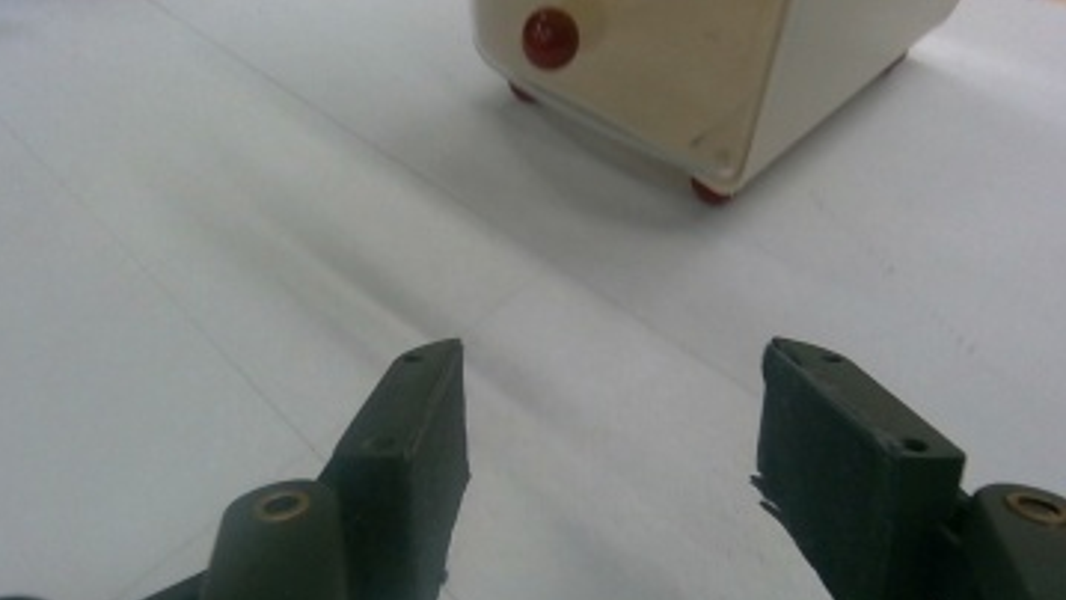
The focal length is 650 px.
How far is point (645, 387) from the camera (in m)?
0.180
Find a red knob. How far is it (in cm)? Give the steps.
Position in the image: (550, 34)
Endpoints: (524, 38), (577, 38)
Apparent size = 577 − 524 = 53 px
True size ≈ 1.6 cm
Distance from the camera = focal length × true size / apparent size = 650 × 1.6 / 53 = 19.6 cm
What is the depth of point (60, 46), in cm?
29.7
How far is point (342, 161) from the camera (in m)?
0.243
